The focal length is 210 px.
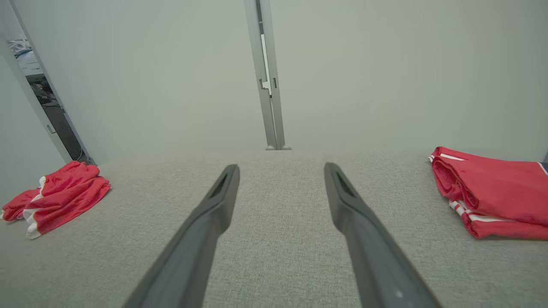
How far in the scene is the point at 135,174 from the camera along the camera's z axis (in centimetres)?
49.2

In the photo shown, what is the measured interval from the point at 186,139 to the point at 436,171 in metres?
0.904

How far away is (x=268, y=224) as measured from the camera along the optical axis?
28.8 cm

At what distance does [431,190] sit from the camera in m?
0.312

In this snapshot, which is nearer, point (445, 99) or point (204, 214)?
point (204, 214)

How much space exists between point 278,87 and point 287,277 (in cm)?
65.7

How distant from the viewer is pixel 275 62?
0.729 meters

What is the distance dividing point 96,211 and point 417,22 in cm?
91.4

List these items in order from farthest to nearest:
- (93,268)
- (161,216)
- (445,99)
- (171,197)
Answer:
(445,99)
(171,197)
(161,216)
(93,268)

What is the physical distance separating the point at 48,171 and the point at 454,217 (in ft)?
4.126

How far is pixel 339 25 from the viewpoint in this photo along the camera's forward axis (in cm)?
64.1

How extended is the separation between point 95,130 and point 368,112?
126.7cm

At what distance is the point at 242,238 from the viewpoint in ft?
0.899

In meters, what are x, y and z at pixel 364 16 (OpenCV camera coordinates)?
(0.271, -0.409, 0.616)

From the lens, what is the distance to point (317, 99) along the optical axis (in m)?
0.753

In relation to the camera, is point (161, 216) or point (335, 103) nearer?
point (161, 216)

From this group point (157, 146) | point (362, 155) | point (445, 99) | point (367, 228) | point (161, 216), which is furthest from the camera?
point (157, 146)

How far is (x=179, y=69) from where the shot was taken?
0.810m

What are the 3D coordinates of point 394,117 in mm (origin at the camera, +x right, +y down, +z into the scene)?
(417, -125, 725)

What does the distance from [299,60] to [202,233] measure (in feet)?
2.402

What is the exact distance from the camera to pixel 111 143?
1.057 metres

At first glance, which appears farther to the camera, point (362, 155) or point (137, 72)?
point (137, 72)

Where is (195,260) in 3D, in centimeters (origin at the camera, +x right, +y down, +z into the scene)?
(-2.3, 3.2, 6.3)
